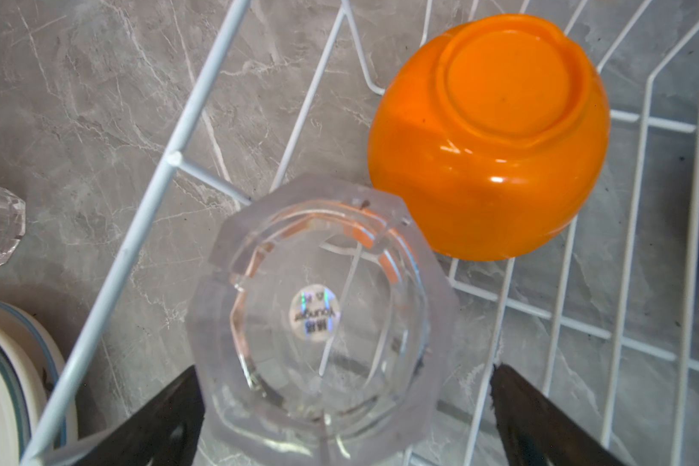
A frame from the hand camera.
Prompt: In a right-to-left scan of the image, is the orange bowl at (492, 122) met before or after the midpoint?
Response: Before

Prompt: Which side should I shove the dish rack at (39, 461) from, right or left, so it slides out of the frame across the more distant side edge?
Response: Left

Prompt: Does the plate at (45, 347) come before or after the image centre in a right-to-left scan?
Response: After

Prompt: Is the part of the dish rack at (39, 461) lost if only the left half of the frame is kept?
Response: No

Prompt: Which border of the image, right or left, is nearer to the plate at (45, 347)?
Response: Left

